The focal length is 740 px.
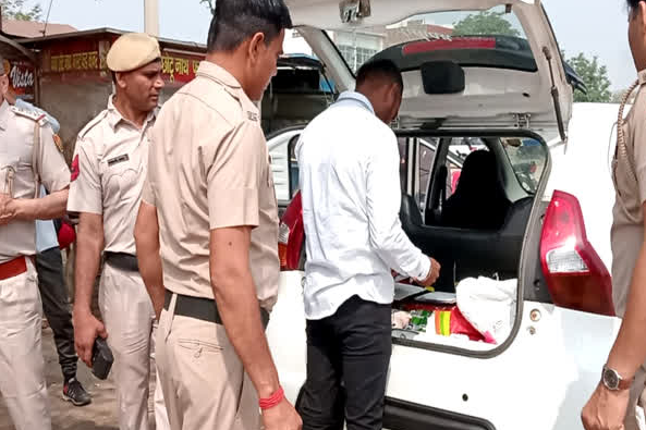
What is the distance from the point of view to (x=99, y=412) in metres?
4.28

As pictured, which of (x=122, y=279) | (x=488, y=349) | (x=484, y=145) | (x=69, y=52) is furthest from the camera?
(x=69, y=52)

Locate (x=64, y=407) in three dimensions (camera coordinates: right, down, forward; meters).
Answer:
(-1.52, 1.14, 4.34)

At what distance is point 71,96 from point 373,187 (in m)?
5.43

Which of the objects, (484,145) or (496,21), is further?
(484,145)

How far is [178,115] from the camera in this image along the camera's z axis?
191 cm

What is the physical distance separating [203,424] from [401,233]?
1.00 m

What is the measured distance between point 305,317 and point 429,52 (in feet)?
3.97

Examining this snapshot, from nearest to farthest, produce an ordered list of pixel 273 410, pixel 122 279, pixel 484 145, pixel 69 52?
pixel 273 410
pixel 122 279
pixel 484 145
pixel 69 52

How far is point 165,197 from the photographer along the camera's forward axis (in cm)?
193

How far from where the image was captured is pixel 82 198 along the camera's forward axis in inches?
115

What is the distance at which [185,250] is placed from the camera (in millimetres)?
1916

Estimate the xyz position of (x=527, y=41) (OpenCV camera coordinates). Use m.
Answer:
(0.71, -0.60, 2.57)

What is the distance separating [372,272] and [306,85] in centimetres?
716

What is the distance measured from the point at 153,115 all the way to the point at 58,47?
4584 mm

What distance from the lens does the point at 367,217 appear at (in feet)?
8.50

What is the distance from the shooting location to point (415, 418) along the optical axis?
2.48 metres

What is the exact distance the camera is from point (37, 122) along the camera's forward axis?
3078 mm

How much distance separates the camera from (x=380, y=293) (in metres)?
2.58

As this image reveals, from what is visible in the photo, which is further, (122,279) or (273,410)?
(122,279)

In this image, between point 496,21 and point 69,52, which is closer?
point 496,21

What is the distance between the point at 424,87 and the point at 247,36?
1.43 metres

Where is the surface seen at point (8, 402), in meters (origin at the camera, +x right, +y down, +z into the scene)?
(-1.29, 0.77, 3.00)
